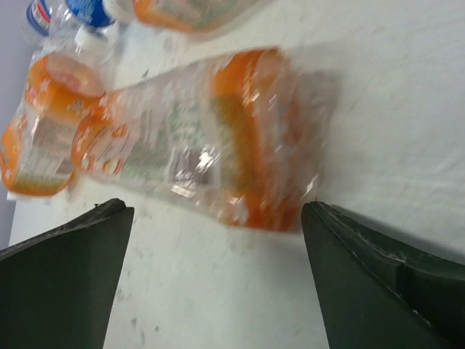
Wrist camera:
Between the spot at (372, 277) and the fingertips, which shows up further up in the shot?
In the shot, the fingertips appear further up.

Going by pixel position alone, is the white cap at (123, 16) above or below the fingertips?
In the image, the white cap at (123, 16) is above the fingertips.

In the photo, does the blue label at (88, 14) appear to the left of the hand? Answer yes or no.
Yes

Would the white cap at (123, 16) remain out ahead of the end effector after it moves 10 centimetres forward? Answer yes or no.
Yes

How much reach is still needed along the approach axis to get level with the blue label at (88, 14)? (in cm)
About 24.4 centimetres along the axis.

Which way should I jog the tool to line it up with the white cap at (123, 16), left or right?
Left.

